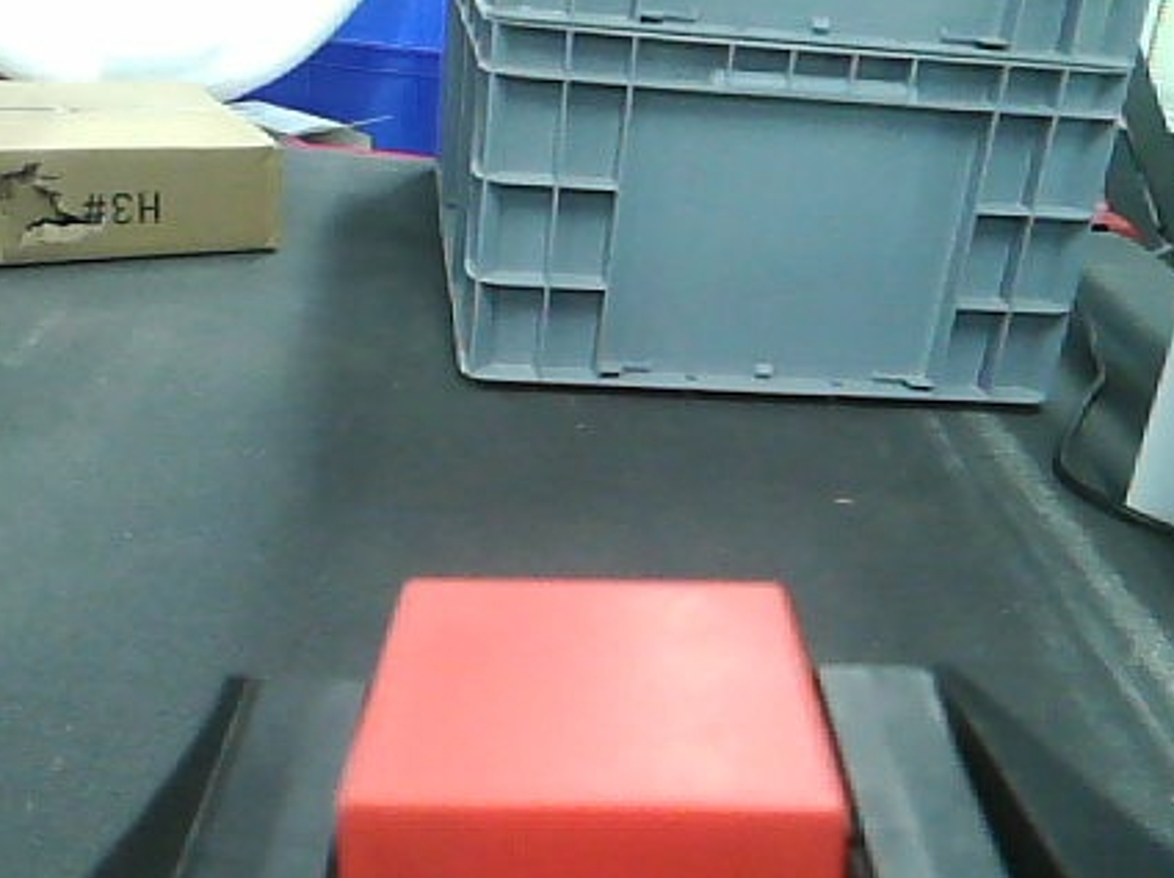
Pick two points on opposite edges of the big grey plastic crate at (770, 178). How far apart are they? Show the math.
Physical size ≈ 21.5 cm
Opposite edges: (741, 390), (789, 45)
Apparent size = √((789 − 741)² + (390 − 45)²) = 348 px
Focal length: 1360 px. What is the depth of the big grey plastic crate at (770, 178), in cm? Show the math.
Distance from the camera = focal length × physical size ÷ apparent size = 1360 × 21.5 ÷ 348 = 84.0 cm
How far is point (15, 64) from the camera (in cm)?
115.6
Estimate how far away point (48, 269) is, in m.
0.98
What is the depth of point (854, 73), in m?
0.80
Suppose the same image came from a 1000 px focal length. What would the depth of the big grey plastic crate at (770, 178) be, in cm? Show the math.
Distance from the camera = focal length × physical size ÷ apparent size = 1000 × 21.5 ÷ 348 = 61.8 cm
